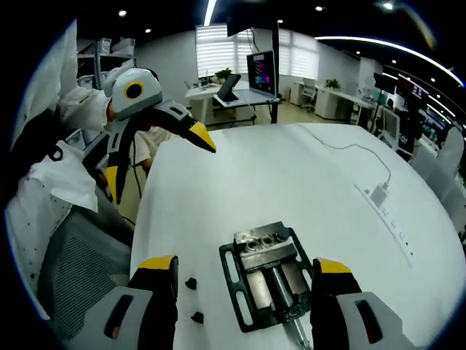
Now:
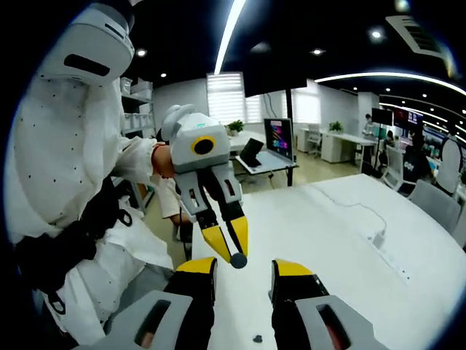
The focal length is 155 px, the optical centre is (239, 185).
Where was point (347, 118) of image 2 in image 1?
[346, 80]
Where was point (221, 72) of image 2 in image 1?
[211, 23]
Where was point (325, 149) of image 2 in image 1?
[320, 104]
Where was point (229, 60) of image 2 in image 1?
[220, 10]
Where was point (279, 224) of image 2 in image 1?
[251, 161]
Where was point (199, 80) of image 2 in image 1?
[188, 32]
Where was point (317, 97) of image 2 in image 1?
[316, 54]
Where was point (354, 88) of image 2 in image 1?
[357, 52]
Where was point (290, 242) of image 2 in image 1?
[261, 182]
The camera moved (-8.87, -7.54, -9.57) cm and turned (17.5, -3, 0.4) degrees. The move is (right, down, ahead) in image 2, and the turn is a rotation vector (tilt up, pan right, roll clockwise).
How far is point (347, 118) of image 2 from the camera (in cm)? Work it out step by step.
In image 1: (346, 80)
Lens distortion: too large to triangulate
Depth by eye ≈ 454.3 cm
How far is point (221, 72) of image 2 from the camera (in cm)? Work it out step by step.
In image 1: (211, 23)
Lens distortion: too large to triangulate
Depth by eye ≈ 361.9 cm
